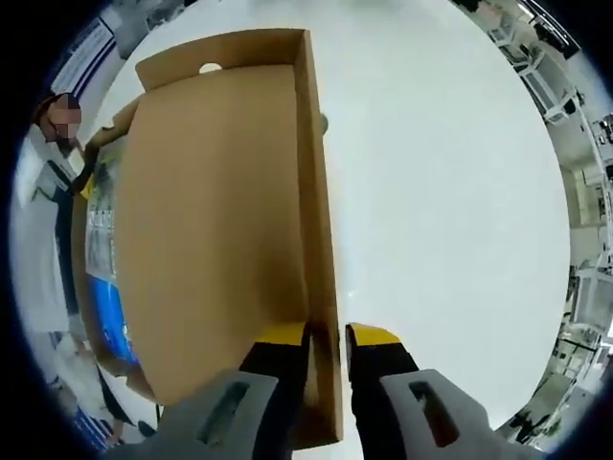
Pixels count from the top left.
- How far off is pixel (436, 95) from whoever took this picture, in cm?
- It's 19.6 centimetres away.
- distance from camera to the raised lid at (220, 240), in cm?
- Maybe 12.7 centimetres.
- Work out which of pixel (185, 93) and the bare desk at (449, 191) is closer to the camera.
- pixel (185, 93)
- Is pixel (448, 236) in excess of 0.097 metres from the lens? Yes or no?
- Yes
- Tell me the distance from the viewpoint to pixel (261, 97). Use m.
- The camera is 0.140 metres from pixel (261, 97).
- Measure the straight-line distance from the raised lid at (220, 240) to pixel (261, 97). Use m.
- 0.124 metres or so.
